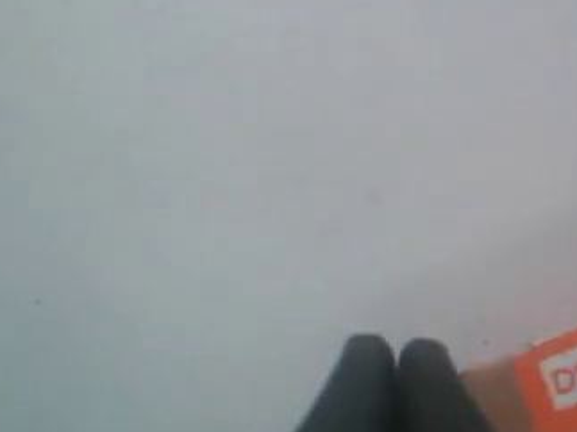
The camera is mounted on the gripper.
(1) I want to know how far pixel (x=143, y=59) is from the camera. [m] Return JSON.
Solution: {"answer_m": 0.157}
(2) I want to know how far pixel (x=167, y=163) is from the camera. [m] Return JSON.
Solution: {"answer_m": 0.158}
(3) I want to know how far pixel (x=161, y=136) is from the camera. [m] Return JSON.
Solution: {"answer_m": 0.157}
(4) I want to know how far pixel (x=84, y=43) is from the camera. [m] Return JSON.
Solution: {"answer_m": 0.156}
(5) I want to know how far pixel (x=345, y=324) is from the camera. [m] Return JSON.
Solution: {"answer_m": 0.159}
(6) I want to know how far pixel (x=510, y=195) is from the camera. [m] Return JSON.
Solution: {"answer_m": 0.157}
